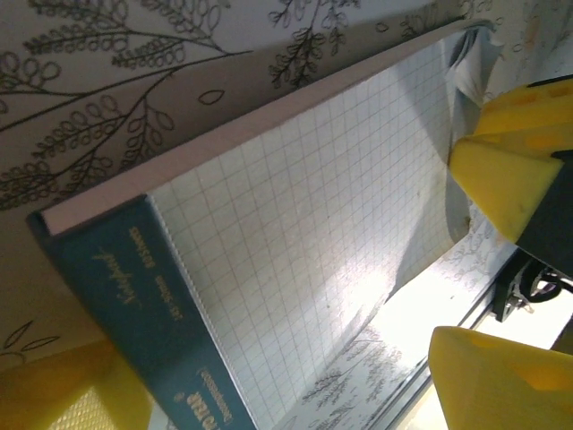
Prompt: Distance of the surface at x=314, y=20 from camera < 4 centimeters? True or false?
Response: False

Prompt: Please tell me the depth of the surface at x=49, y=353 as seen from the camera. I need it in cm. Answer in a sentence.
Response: The surface at x=49, y=353 is at a depth of 8.0 centimeters.

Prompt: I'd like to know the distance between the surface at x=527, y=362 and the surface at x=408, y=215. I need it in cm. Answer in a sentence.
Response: Measured point to point, the surface at x=527, y=362 and the surface at x=408, y=215 are 6.7 centimeters apart.

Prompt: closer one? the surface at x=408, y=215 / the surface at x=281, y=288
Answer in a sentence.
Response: Between the surface at x=408, y=215 and the surface at x=281, y=288, the one closer to the camera is the surface at x=281, y=288.

